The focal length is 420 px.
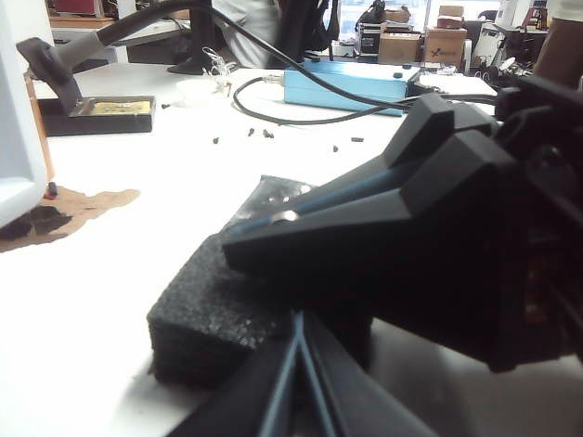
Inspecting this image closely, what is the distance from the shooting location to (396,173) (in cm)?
12.8

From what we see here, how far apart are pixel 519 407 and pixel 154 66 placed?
679mm

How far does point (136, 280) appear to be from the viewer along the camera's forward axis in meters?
0.199

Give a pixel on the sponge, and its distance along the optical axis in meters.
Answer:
(206, 316), 0.128 meters

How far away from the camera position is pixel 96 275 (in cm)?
20.2

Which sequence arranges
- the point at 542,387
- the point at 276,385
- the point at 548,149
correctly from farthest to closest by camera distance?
the point at 542,387 > the point at 548,149 > the point at 276,385

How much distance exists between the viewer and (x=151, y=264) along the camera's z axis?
0.209 metres

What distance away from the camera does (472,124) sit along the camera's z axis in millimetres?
124

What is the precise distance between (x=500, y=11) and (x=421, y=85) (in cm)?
523.9

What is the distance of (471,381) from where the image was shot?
0.151 m

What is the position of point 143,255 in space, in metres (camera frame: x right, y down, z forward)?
(-0.075, 0.019, 0.216)

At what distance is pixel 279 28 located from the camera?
189.5cm

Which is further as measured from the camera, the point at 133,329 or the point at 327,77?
the point at 327,77

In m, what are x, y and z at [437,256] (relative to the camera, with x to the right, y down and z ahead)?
(0.037, 0.010, 0.105)

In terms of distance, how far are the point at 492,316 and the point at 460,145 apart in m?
0.044

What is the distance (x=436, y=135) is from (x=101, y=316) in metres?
0.151

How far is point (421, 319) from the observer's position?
0.386ft

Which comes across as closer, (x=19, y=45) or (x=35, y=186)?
(x=35, y=186)
